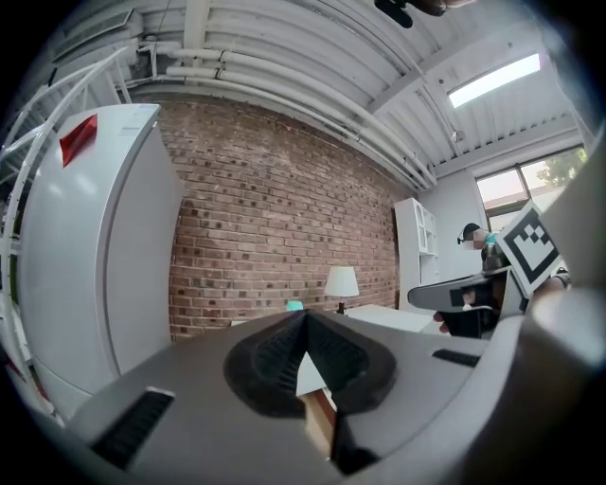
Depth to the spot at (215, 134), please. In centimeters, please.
79 centimeters
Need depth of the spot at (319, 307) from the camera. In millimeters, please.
1014 millimeters
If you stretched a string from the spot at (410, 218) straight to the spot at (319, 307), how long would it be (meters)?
1.42 meters
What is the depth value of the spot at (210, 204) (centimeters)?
76 centimeters
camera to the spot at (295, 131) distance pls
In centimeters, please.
113 centimeters
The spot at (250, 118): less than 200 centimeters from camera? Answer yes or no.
Yes
